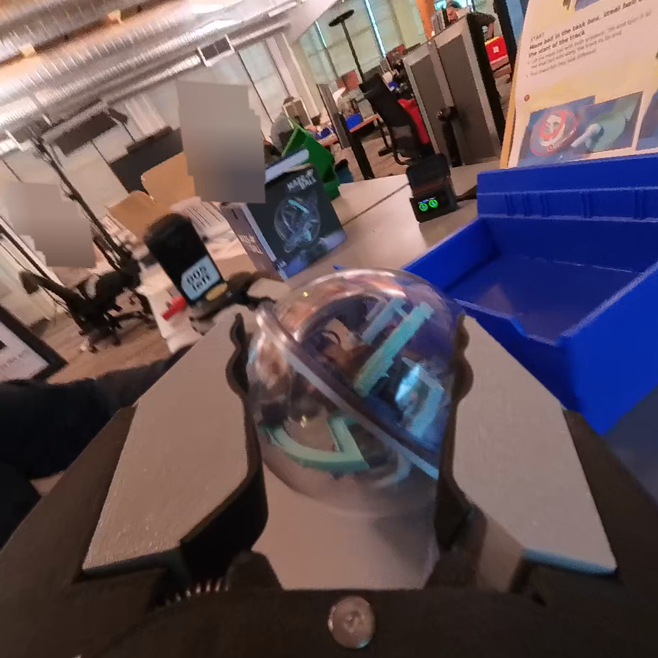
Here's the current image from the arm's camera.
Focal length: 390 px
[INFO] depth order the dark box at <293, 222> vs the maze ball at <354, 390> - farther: dark box
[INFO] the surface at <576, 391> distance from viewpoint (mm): 210
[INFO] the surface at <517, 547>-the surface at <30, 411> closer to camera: surface at <517, 547>
